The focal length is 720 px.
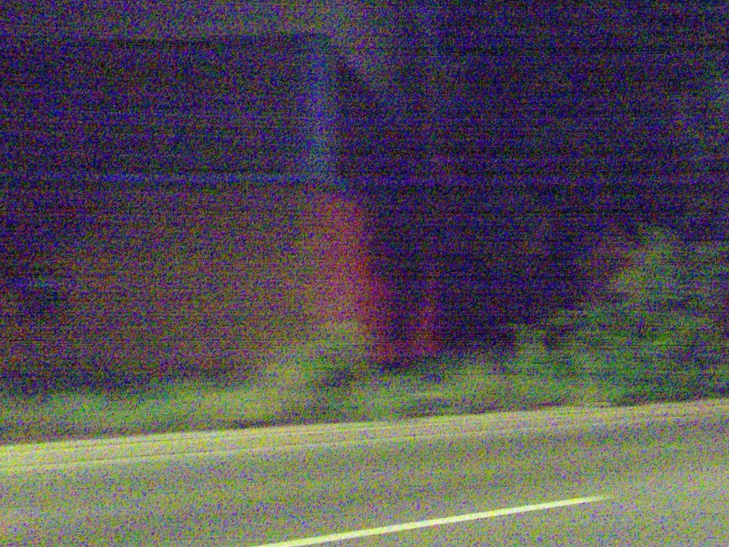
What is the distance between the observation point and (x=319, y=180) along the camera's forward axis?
1564 centimetres

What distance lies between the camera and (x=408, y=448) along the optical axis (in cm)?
761

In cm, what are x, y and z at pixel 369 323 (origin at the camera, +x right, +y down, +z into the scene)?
(17, 128, 1939)

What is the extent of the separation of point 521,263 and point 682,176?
5.16m

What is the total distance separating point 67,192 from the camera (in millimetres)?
16756

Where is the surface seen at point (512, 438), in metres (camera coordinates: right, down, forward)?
(1.73, 1.85, 8.14)

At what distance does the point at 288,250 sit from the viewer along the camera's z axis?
15.5 m

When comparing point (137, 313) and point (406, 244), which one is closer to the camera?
point (137, 313)

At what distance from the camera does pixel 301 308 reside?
1529cm

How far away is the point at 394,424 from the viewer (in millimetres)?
8688

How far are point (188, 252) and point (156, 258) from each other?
749 mm

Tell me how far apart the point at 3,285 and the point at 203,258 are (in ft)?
14.7

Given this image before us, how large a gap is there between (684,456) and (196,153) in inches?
483

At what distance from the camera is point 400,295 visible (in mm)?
23079

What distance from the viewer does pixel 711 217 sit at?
69.6 feet

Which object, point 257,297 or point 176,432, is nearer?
point 176,432

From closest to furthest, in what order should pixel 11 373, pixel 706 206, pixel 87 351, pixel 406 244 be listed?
1. pixel 11 373
2. pixel 87 351
3. pixel 706 206
4. pixel 406 244

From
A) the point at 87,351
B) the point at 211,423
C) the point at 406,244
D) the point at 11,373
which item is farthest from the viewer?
the point at 406,244

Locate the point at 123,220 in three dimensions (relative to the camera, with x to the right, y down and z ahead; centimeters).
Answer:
(-499, -103, 1639)

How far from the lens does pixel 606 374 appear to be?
10.8m

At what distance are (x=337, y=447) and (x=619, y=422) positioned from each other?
398 cm

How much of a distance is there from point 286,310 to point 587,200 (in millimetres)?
9859
